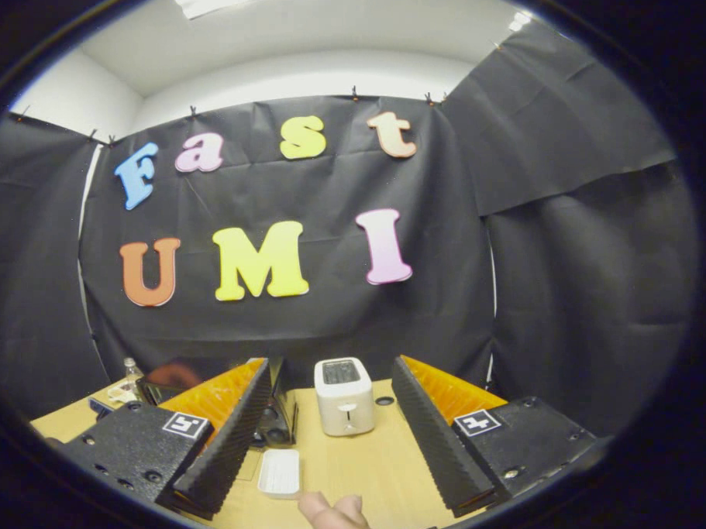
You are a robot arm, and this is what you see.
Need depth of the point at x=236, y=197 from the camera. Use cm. 86.8 centimeters, roughly.
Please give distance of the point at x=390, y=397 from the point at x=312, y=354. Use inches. 13.8 inches or so.
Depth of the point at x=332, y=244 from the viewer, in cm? 92.7 centimeters.
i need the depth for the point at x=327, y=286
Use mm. About 907 millimeters from the camera.
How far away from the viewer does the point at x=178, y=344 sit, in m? Roughly 0.733 meters from the viewpoint.
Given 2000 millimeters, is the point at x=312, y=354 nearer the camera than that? yes
